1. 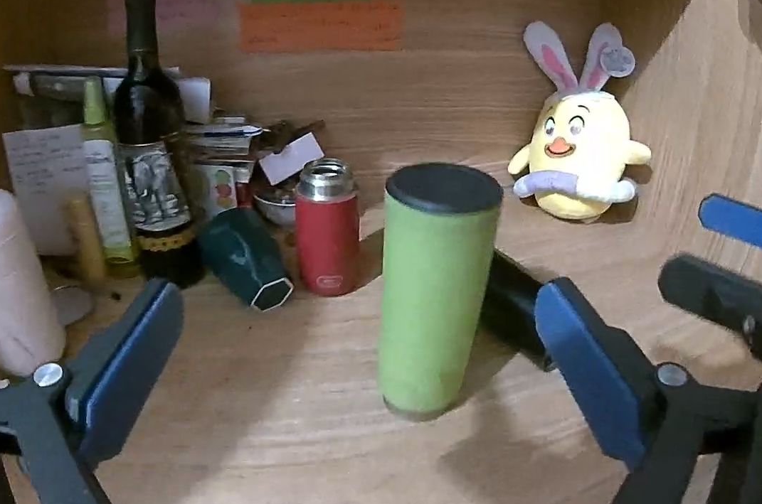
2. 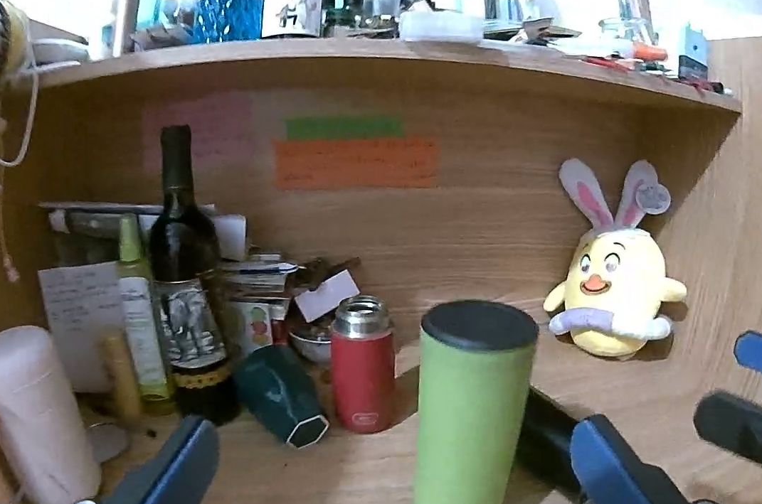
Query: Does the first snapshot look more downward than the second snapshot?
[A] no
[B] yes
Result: B
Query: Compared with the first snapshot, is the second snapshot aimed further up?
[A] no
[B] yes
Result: B
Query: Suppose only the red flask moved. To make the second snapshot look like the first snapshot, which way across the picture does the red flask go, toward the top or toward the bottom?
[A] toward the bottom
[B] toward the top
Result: B
